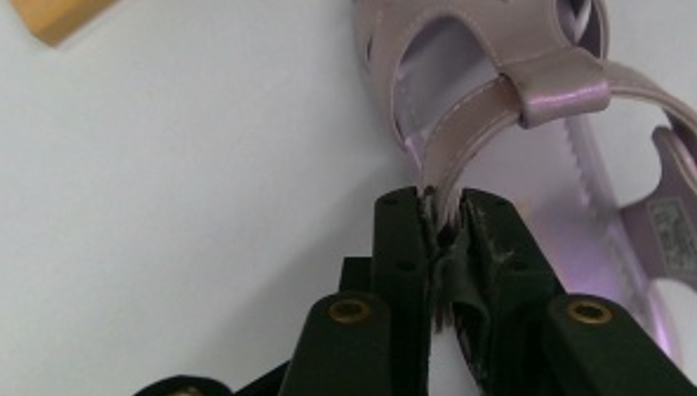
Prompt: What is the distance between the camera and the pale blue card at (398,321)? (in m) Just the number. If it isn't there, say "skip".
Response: skip

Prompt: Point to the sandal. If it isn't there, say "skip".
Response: (556,90)

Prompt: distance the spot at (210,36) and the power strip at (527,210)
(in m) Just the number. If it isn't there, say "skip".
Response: skip

